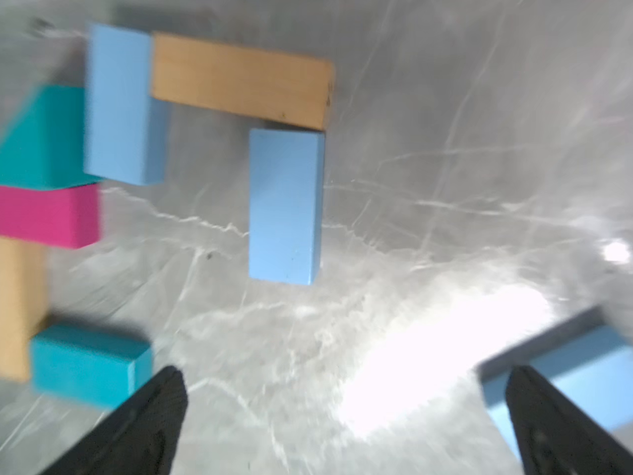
Is my end effector aligned on the light blue block located at (126, 120) inside 2 inches?
1) Yes 2) No

2

Is my end effector aligned on the tan block located at (268, 85) inside 2 inches?
1) No 2) Yes

1

Lateral offset direction of the teal block located at (36, 159) relative to the TCP: left or right?
1) left 2) right

1

Homework: given the wrist camera view, must the robot's hand move up or down to point directly at the teal block located at (36, 159)?
1) down 2) up

2

Depth of the tan block located at (268, 85) from the viewer?
1) 8.5 inches 2) 1.9 inches 3) 5.2 inches 4) 3.2 inches

3

How far ahead, along the approach direction, is the light blue block located at (126, 120) from the gripper fingers?
1) 4.5 inches 2) 3.1 inches

2

